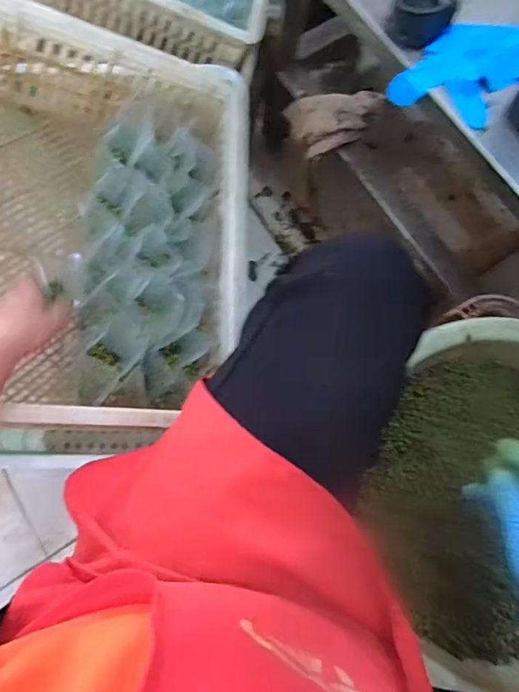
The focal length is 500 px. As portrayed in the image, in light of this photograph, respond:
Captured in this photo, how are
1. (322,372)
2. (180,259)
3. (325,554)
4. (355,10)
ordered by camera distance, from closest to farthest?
(325,554) < (322,372) < (355,10) < (180,259)

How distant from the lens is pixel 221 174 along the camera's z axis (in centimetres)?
62.6

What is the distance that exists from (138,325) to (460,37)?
436 millimetres

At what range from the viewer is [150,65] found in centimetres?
60.6

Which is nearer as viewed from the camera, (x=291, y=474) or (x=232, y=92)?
(x=291, y=474)

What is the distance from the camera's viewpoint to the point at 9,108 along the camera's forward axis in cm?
64.0

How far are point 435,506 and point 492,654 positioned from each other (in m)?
0.159

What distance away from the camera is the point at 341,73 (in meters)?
0.909

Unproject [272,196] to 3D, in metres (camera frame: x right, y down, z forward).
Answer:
(0.026, -0.287, 0.956)

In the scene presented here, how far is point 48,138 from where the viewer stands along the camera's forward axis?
669mm

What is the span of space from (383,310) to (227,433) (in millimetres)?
171

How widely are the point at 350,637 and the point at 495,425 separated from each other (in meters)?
0.316

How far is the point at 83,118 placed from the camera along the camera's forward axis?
0.683 m

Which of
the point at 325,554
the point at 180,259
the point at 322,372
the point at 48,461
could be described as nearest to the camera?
the point at 325,554

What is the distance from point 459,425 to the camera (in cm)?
56.8

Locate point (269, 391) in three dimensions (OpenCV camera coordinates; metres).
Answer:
(0.008, 0.038, 0.427)

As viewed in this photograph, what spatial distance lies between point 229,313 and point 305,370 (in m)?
0.176

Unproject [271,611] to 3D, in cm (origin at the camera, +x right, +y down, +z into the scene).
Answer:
(0.8, 18.3, 35.2)

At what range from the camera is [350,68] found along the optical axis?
90.1 centimetres

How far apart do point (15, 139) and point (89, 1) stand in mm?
225

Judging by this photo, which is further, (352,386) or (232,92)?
(232,92)

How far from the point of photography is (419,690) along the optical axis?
35.3cm
